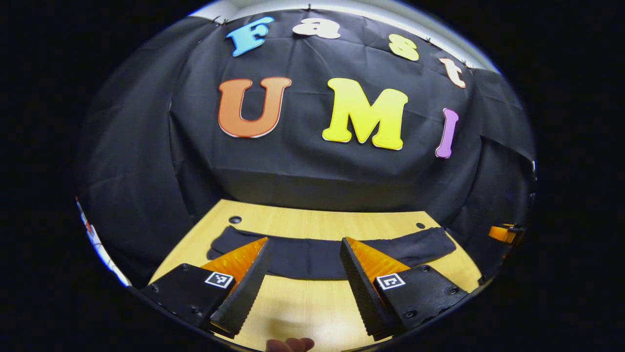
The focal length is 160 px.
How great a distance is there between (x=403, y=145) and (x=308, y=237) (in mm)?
566

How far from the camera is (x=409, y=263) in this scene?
0.38 metres

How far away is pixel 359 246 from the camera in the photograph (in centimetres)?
12.1

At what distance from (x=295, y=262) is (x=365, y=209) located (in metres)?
0.46

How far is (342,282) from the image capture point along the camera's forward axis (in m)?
0.32

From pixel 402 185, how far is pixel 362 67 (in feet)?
2.03

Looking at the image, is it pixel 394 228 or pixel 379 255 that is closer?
pixel 379 255

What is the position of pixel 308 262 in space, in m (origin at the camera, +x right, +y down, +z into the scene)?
(-0.010, 0.261, 0.377)

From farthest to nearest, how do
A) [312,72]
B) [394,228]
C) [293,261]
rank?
[394,228]
[312,72]
[293,261]

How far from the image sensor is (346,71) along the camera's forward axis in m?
0.46

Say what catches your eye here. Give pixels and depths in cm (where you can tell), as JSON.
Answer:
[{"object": "dark jeans", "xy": [317, 254], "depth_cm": 41.0}, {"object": "wooden counter", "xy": [302, 308]}]

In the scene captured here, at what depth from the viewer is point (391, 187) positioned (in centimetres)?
65.3

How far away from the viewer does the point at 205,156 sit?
570mm

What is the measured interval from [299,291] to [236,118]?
68.8 cm

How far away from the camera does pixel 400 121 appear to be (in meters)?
0.53

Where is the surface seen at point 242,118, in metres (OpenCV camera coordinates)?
(-0.273, -0.274, 0.532)

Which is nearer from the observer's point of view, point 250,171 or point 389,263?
point 389,263

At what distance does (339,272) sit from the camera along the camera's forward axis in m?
0.35
